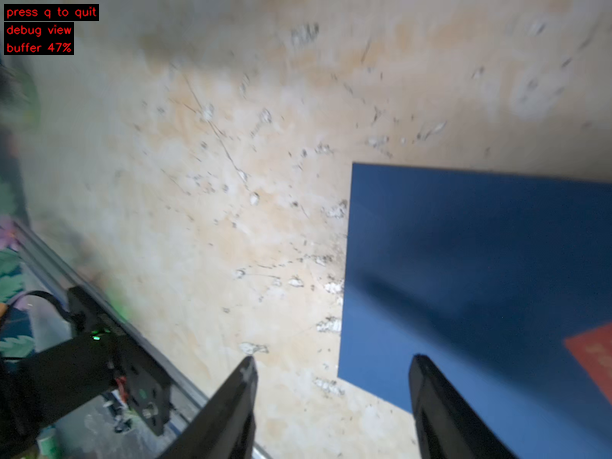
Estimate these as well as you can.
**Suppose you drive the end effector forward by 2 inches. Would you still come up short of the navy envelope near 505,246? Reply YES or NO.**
NO.

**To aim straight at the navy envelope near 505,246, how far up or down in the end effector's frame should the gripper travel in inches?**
Up 1.5 inches.

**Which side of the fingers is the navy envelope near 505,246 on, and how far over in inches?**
Right 2.6 inches.

